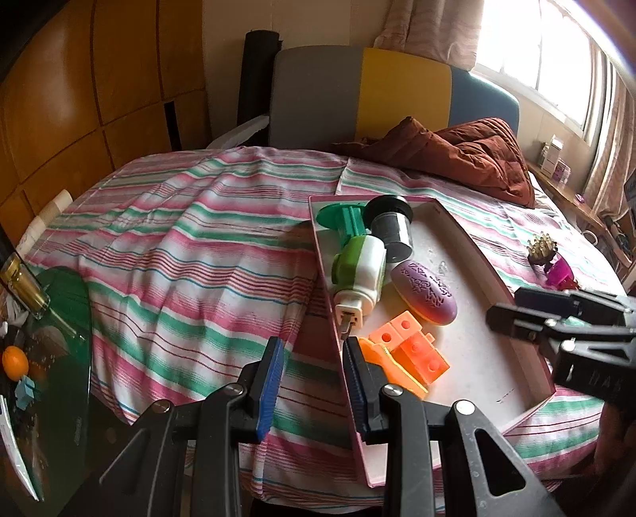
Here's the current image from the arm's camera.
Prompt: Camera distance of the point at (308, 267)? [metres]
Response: 0.248

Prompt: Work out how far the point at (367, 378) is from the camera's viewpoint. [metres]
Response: 0.087

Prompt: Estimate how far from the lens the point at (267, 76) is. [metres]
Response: 0.796

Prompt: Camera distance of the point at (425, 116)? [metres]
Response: 0.744

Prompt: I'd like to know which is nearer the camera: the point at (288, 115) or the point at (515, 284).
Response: point at (515, 284)

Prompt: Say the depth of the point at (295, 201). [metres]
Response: 0.340

